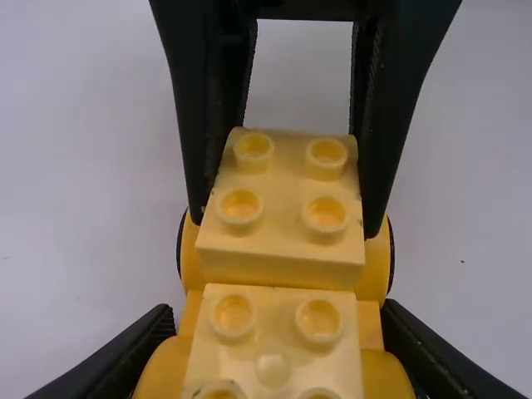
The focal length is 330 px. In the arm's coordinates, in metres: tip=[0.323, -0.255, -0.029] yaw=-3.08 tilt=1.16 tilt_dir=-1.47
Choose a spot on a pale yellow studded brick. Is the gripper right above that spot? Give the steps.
Pale yellow studded brick: pixel (270, 341)
Spot straight below the gripper: (274, 320)
Error right in the image ≈ 0.001 m
Error up in the image ≈ -0.015 m
Image right, in the arm's axes = (cos(yaw), sin(yaw)) = (cos(-3.08), sin(-3.08)) = (-0.998, -0.062)
Image up, in the arm's axes = (-sin(yaw), cos(yaw)) = (0.062, -0.998)
Move = error right × image right + error up × image up = 0.001 × (-0.998, -0.062) + (-0.015) × (0.062, -0.998) = (-0.002, 0.015) m
Target = tip + move = (0.323, -0.255) + (-0.002, 0.015) = (0.321, -0.240) m
Length of the move = √((-0.002)² + 0.015²) = 0.015 m
Lined up (within 0.02 m)? 0.015 < 0.02, so yes
